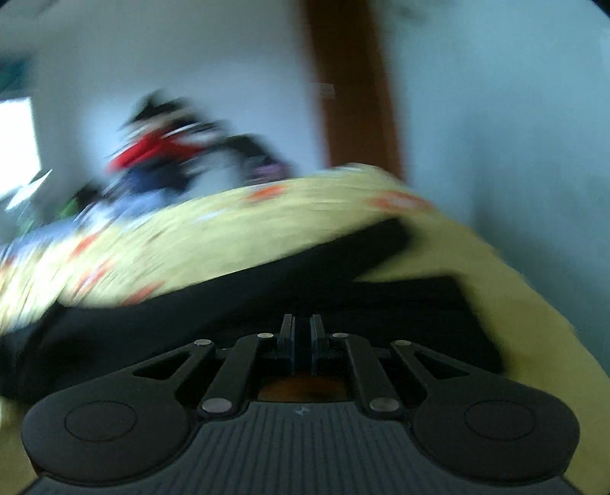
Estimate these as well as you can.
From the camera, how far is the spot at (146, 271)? In this image, the depth of the spot at (146, 271) is roughly 0.411 metres.
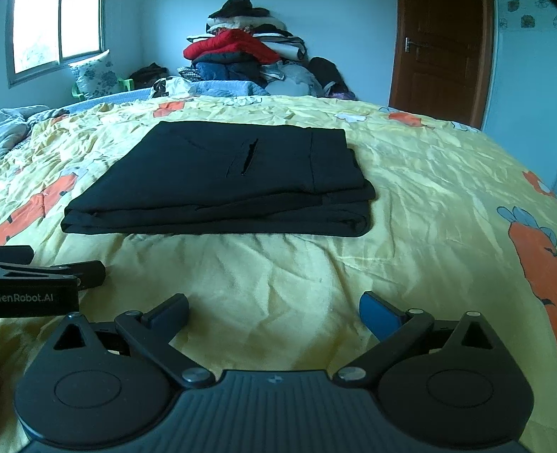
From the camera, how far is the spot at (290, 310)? In this image, the depth of the spot at (290, 310) is roughly 0.143 metres.
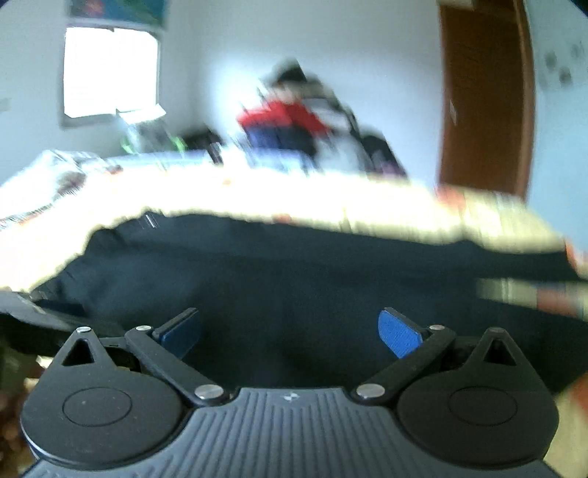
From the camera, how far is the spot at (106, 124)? In this image, the depth of the spot at (106, 124) is roughly 1.820 metres.
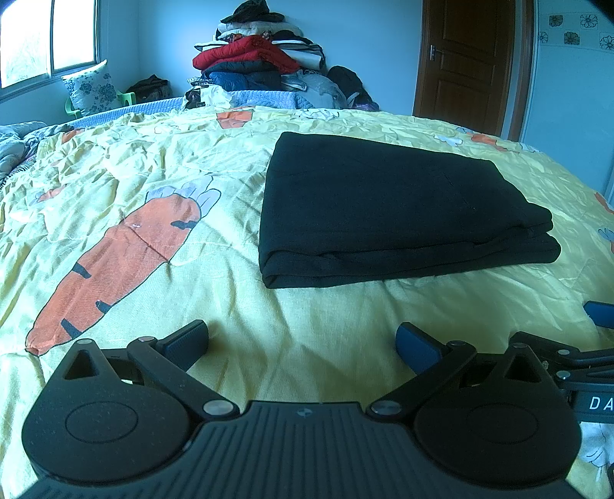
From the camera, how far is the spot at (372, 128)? In this image, the depth of the spot at (372, 128) is roughly 0.506 metres.
